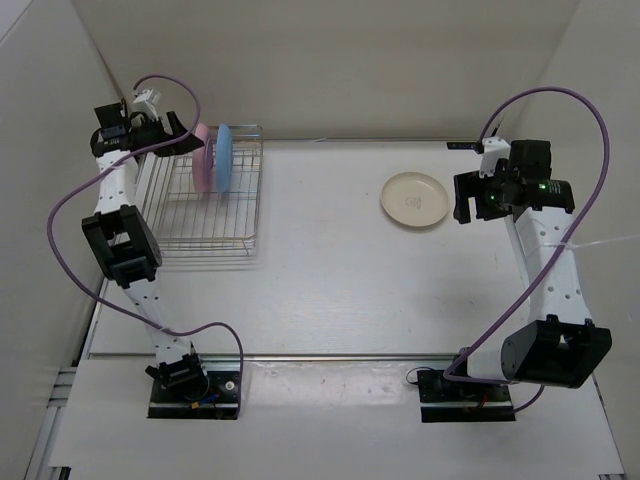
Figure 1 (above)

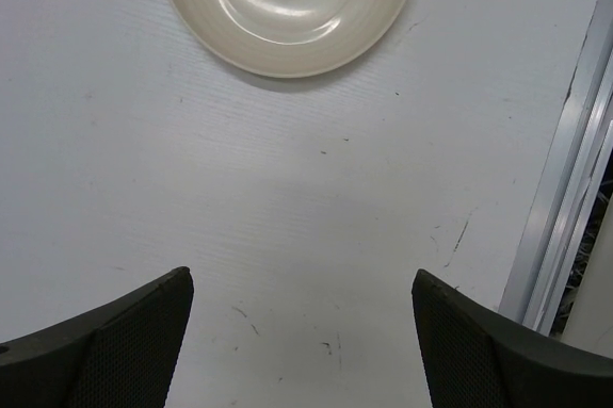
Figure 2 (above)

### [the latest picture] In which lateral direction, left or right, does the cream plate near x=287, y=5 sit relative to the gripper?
left

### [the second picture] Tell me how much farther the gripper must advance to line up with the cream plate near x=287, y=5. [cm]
27.4 cm

